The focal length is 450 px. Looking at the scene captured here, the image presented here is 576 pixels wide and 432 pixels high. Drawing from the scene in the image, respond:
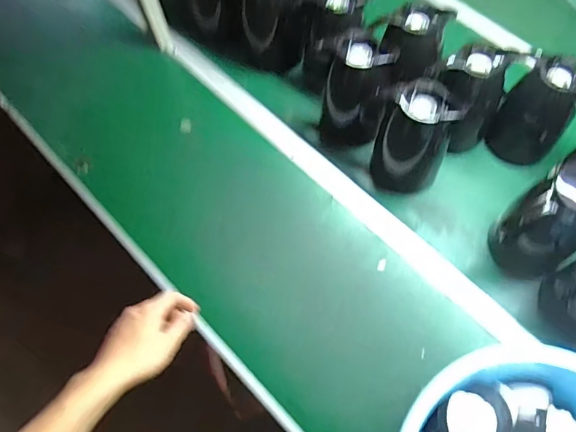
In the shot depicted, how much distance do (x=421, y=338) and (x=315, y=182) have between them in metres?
0.348

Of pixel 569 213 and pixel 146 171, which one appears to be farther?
pixel 146 171

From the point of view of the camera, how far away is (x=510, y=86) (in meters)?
0.811

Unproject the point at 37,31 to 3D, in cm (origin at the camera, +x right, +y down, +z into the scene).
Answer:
(-58.9, -43.5, 111.7)

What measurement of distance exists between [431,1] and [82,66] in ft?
2.681

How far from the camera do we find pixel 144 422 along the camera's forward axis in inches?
69.55

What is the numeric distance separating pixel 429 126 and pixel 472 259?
0.284 m

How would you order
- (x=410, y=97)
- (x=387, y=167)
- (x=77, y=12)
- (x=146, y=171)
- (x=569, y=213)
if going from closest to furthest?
1. (x=569, y=213)
2. (x=410, y=97)
3. (x=387, y=167)
4. (x=146, y=171)
5. (x=77, y=12)

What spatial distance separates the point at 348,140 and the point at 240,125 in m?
0.225

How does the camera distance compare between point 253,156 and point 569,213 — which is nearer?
point 569,213

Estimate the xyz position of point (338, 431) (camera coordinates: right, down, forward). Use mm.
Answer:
(78, 332, 677)

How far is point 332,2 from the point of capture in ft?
2.718

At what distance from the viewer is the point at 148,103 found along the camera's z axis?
3.144ft

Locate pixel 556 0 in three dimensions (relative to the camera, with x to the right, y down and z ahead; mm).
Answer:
(656, -527, 1054)

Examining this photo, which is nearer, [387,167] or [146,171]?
[387,167]

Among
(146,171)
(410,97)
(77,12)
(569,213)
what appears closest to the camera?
(569,213)

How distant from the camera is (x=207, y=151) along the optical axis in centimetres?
92.7

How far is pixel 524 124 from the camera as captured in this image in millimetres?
794

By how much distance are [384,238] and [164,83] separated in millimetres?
571

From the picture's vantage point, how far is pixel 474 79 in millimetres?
752

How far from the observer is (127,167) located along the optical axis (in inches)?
36.04

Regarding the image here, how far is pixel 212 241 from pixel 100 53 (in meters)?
0.543

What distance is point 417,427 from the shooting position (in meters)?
0.550
